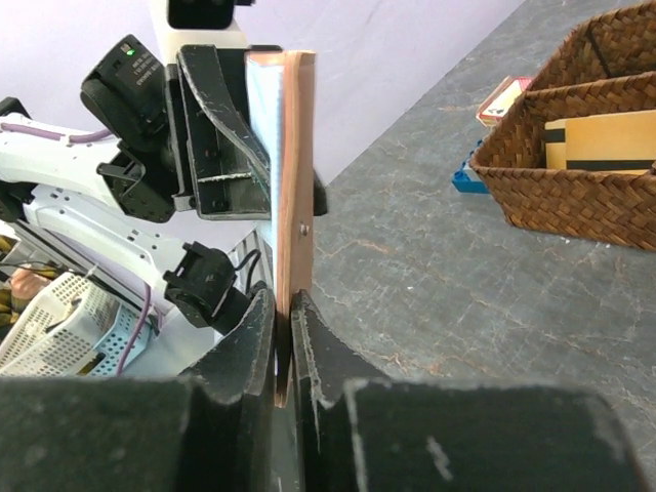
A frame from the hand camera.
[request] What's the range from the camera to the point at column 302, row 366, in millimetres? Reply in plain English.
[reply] In this image, the depth of the point at column 302, row 366 is roughly 87 millimetres.
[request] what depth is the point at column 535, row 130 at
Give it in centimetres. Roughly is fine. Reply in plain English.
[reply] The point at column 535, row 130 sits 44 centimetres from the camera.
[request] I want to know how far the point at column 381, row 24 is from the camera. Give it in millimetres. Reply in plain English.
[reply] Along the camera's viewing axis, the point at column 381, row 24 is 777 millimetres out.
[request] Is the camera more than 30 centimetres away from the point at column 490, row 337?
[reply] yes
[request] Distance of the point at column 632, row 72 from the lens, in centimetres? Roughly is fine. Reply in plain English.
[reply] The point at column 632, row 72 lies at roughly 44 centimetres from the camera.
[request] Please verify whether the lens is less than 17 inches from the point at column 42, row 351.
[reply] no
